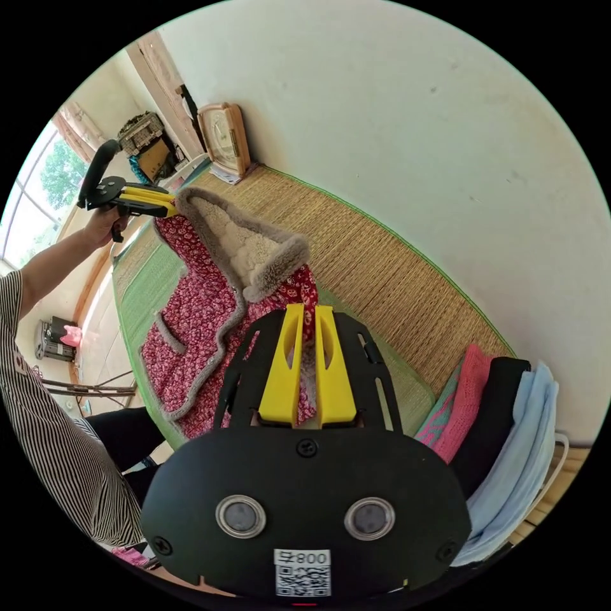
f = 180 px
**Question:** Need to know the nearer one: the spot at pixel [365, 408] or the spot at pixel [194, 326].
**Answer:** the spot at pixel [365, 408]

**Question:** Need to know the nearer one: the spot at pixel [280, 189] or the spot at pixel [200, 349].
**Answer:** the spot at pixel [200, 349]

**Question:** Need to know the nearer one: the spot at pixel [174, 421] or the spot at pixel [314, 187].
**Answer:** the spot at pixel [174, 421]

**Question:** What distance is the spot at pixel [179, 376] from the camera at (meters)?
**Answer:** 0.344 meters

